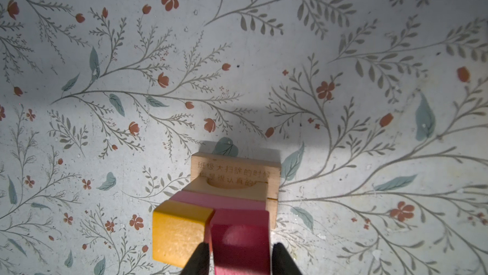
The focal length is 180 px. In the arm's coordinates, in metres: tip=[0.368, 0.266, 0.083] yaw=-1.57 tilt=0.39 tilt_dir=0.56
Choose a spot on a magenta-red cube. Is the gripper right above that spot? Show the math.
Magenta-red cube: at (241, 252)
Where the gripper would land: (239, 253)
Offset right in the picture ≈ 0.002 m
Offset up in the picture ≈ 0.005 m
Picture right, in the arm's axes = (cos(yaw), sin(yaw)) = (cos(-1.57), sin(-1.57)) = (0.001, -1.000)
Picture up, in the arm's axes = (-sin(yaw), cos(yaw)) = (1.000, 0.001)
Move = offset right × picture right + offset up × picture up = 0.002 × (0.001, -1.000) + 0.005 × (1.000, 0.001) = (0.005, -0.002) m
Goal = tip + move = (0.368, 0.266) + (0.005, -0.002) = (0.373, 0.264) m
Distance to move = √(0.005² + (-0.002)²) = 0.005 m
Lined up (within 0.02 m)? 0.005 < 0.02, so yes
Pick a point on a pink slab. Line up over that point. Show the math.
Pink slab: at (218, 200)
Where the gripper would land: (239, 253)
Offset right in the picture ≈ -0.017 m
Offset up in the picture ≈ 0.018 m
Picture right, in the arm's axes = (cos(yaw), sin(yaw)) = (cos(-1.57), sin(-1.57)) = (0.001, -1.000)
Picture up, in the arm's axes = (-sin(yaw), cos(yaw)) = (1.000, 0.001)
Move = offset right × picture right + offset up × picture up = -0.017 × (0.001, -1.000) + 0.018 × (1.000, 0.001) = (0.018, 0.017) m
Goal = tip + move = (0.368, 0.266) + (0.018, 0.017) = (0.386, 0.283) m
Distance to move = √(0.018² + 0.017²) = 0.025 m
Lined up before the move (within 0.02 m)? 0.025 ≥ 0.02, so no
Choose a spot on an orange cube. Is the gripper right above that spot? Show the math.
Orange cube: at (178, 232)
Where the gripper would land: (239, 253)
Offset right in the picture ≈ -0.032 m
Offset up in the picture ≈ 0.009 m
Picture right, in the arm's axes = (cos(yaw), sin(yaw)) = (cos(-1.57), sin(-1.57)) = (0.001, -1.000)
Picture up, in the arm's axes = (-sin(yaw), cos(yaw)) = (1.000, 0.001)
Move = offset right × picture right + offset up × picture up = -0.032 × (0.001, -1.000) + 0.009 × (1.000, 0.001) = (0.009, 0.032) m
Goal = tip + move = (0.368, 0.266) + (0.009, 0.032) = (0.377, 0.298) m
Distance to move = √(0.009² + 0.032²) = 0.033 m
Lined up (within 0.02 m)? 0.033 ≥ 0.02, so no
